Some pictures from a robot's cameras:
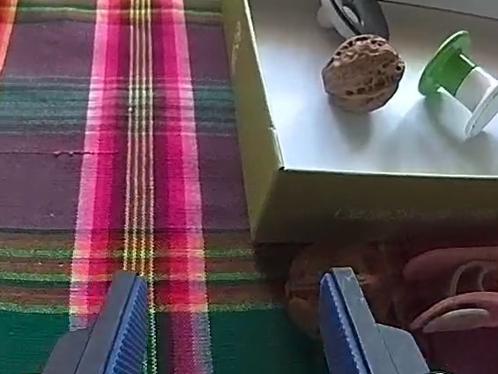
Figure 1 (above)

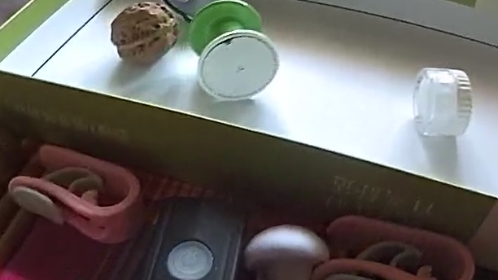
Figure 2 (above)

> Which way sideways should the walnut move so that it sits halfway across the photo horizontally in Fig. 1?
left
